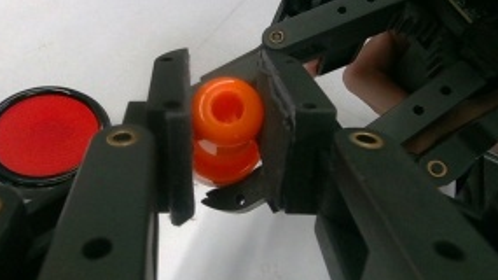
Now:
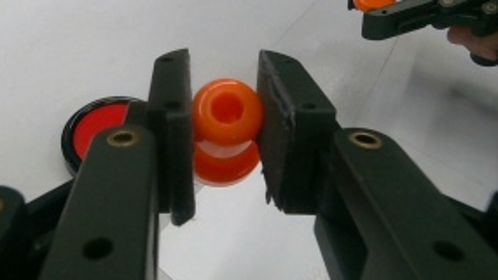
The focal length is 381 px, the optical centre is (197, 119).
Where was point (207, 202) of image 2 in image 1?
hidden
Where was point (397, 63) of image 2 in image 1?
hidden
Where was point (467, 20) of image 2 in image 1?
moved
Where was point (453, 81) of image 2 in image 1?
hidden
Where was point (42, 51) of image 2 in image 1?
out of view
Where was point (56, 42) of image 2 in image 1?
out of view
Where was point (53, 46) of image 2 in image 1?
out of view
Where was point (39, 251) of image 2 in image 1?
on the gripper
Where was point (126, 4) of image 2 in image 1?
out of view
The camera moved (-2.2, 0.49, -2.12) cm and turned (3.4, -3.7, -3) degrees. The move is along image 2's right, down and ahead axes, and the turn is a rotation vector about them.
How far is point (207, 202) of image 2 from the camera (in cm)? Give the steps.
In image 1: hidden, so can't triangulate
Depth by eye ≈ 22.3 cm
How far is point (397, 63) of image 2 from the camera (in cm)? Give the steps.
In image 1: hidden, so can't triangulate
Depth by eye ≈ 35.5 cm
